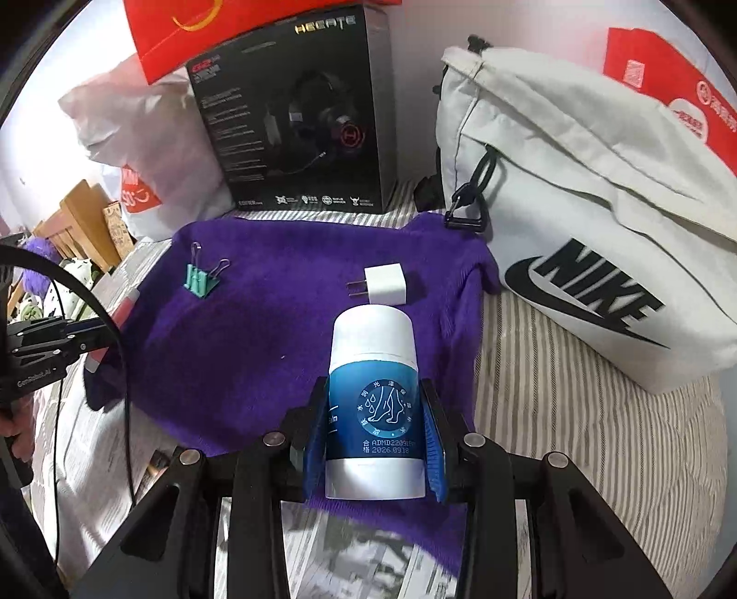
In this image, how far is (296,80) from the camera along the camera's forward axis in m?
0.191

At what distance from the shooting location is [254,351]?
0.212 m

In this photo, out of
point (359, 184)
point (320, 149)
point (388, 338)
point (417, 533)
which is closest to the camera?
point (388, 338)

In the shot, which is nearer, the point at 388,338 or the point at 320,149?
the point at 388,338

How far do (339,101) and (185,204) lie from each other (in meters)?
0.243

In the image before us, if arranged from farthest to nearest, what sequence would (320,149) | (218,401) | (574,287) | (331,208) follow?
(331,208) > (320,149) > (218,401) > (574,287)

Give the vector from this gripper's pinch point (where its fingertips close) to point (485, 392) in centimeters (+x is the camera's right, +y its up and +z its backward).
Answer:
(7.7, -2.0, -5.3)

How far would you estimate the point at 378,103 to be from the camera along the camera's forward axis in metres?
0.217

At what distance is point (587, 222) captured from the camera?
0.435 ft

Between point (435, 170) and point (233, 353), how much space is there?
32.3 centimetres

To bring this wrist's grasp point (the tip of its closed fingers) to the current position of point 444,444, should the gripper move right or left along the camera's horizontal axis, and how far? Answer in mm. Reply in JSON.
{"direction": "right", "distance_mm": 19}

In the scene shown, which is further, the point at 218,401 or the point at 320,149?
the point at 320,149

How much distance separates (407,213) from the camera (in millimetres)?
313

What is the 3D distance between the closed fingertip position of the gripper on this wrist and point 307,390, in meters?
0.079

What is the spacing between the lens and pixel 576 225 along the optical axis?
138 mm

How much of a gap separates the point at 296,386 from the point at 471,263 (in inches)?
6.13

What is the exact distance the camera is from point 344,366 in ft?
0.330

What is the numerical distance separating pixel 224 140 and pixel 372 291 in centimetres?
26.4

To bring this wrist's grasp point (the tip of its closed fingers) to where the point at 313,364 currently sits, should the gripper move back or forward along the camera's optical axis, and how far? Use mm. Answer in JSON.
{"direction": "forward", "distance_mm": 72}

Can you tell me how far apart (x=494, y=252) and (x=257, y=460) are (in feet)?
0.670

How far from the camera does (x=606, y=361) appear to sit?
18.1cm

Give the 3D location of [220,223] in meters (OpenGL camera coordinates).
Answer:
(-0.174, 0.101, -0.275)

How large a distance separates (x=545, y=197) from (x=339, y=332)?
15.2cm

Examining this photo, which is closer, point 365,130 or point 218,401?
point 218,401

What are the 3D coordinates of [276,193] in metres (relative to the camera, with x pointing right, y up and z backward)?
(-0.121, 0.148, -0.315)

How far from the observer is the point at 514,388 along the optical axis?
182 millimetres

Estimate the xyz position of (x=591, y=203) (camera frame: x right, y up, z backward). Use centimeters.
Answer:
(13.8, 6.9, -13.0)
